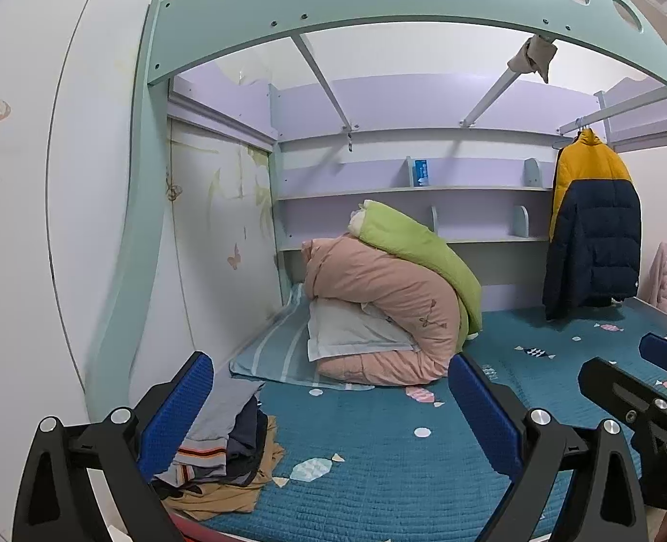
Prompt: Out of pixel [203, 449] and pixel [544, 110], which is closer in? Tell me briefly.
Response: Pixel [203, 449], by the look of it.

Prompt: Camera distance of pixel [391, 55]? Answer in a sentence.
Response: That's 1187 mm.

Prompt: distance from camera to pixel [543, 215]? Tell me briefly.
Response: Maybe 1169 mm.

Prompt: How far is it from pixel [544, 110] over to pixel [131, 185]? Tell me briefly.
Response: ~1740 mm

Prompt: Camera-to-pixel [447, 262] range? Tell me briefly.
Response: 967 mm or so.

Prompt: Which is the closer of the two, pixel [131, 185] or pixel [77, 223]? Answer in a sentence.
Response: I'd say pixel [77, 223].

